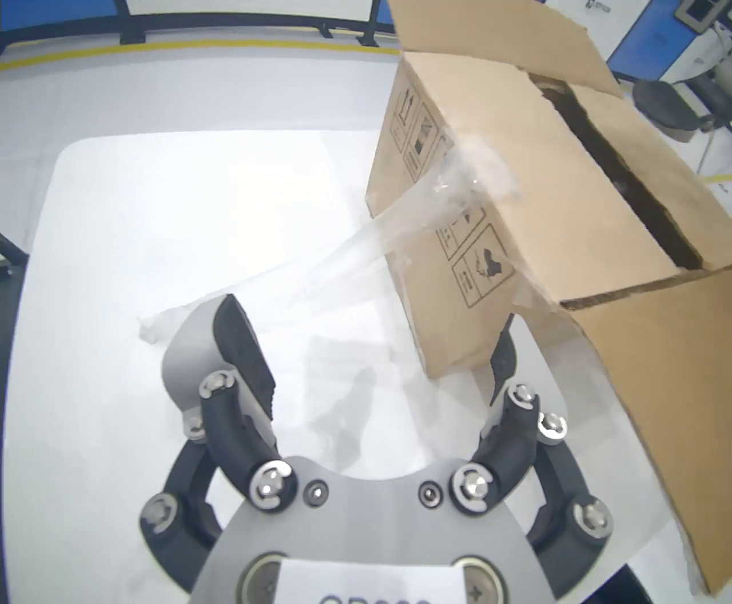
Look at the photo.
**Question:** Estimate the distance from the camera to the spot at pixel <633, 138>. I need it in meters.
**Answer:** 0.25 meters

**Question:** For this photo, is the spot at pixel <244, 34> or the spot at pixel <135, 67> closer to the camera?
**Answer:** the spot at pixel <135, 67>

**Question:** how far away is the spot at pixel <279, 32> from the camera in this shot
I need it in meters.
**Answer:** 1.66 meters

**Question:** camera to the spot at pixel <580, 475> distance pls
I need it in meters.
**Answer:** 0.07 meters

**Question:** Under 0.3 meters from the camera, the spot at pixel <109, 527>?
**Answer:** yep

**Question:** What is the depth value of the spot at pixel <115, 186>, in meters?
**Answer:** 0.29 meters

